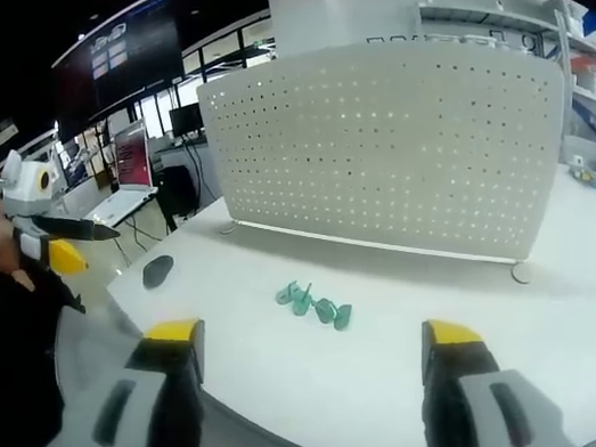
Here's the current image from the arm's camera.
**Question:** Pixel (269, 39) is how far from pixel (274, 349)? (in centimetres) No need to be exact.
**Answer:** 417

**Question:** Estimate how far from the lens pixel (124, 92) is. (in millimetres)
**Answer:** 523

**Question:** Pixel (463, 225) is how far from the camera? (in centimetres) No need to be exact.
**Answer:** 35

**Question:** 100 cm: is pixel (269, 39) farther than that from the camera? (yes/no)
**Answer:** yes

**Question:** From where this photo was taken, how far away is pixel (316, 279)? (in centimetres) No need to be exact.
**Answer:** 42

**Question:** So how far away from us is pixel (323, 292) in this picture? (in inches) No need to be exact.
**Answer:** 15

